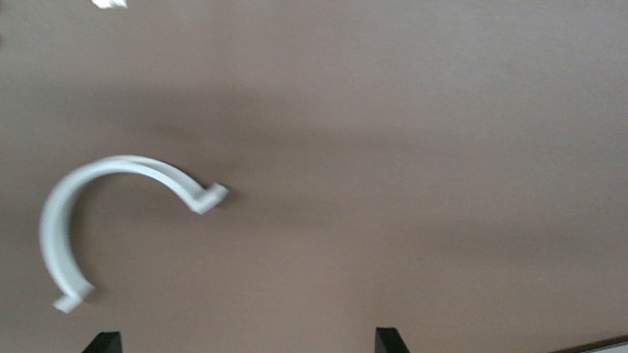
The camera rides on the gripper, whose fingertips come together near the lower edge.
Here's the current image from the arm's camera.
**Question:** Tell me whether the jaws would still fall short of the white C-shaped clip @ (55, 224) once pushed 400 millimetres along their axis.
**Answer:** no

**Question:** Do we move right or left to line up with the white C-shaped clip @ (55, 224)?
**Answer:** left

